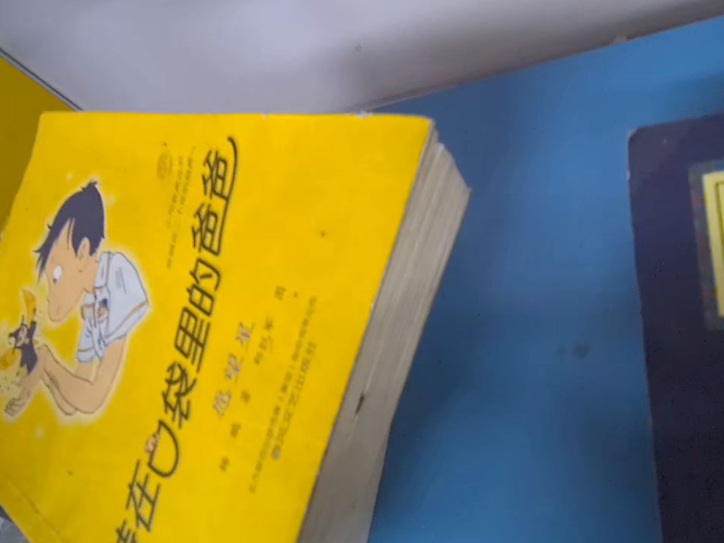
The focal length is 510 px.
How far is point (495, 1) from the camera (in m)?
0.346
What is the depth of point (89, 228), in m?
0.194
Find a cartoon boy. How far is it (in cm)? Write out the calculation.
Pixel: (92, 278)
Endpoints: (66, 414), (104, 209)
Apparent span = √((104 - 66)² + (414 - 209)²) = 208 px
Real span ≈ 7.0 cm
Depth = focal length × real span / apparent span = 510 × 7.0 / 208 = 17.2 cm
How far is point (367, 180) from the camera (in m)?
0.124
